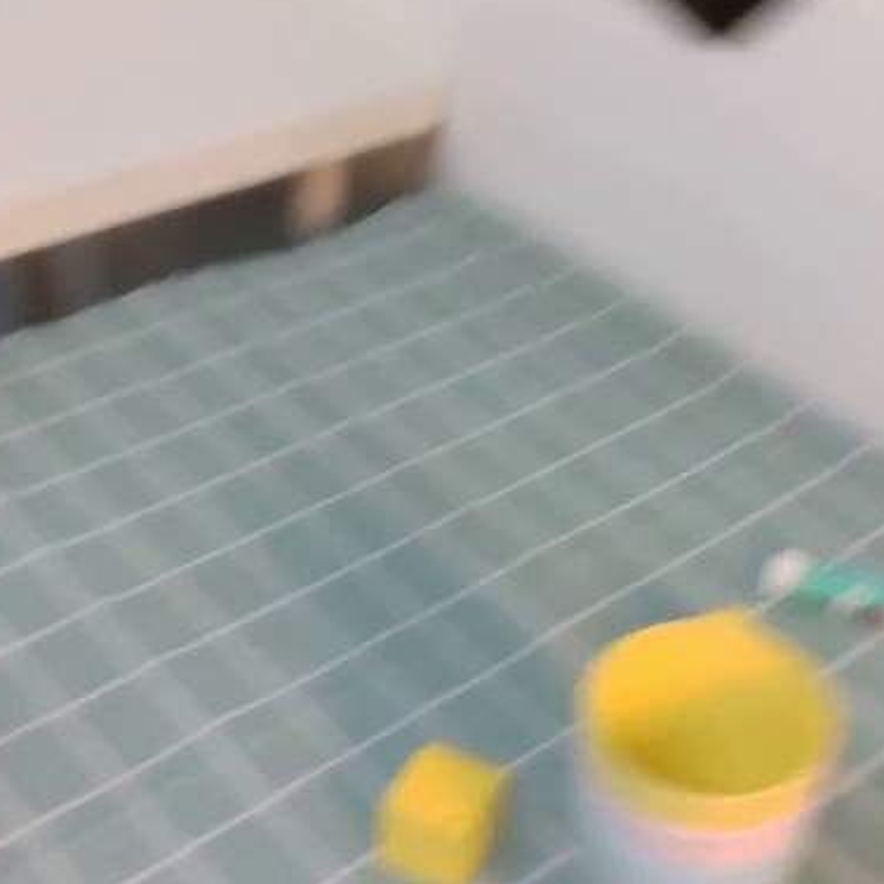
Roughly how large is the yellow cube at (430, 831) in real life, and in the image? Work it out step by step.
Real span ≈ 5.3 cm
Edge pixels: (409, 875), (469, 755)
Apparent span = √((469 − 409)² + (875 − 755)²) = 134 px
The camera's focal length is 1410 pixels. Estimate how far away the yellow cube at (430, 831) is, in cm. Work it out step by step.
Distance = focal length × real span / apparent span = 1410 × 5.3 / 134 = 55.8 cm
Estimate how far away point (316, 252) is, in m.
0.894
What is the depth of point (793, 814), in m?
0.437
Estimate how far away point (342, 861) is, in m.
0.568
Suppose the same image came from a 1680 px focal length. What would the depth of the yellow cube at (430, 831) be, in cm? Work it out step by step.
Distance = focal length × real span / apparent span = 1680 × 5.3 / 134 = 66.4 cm
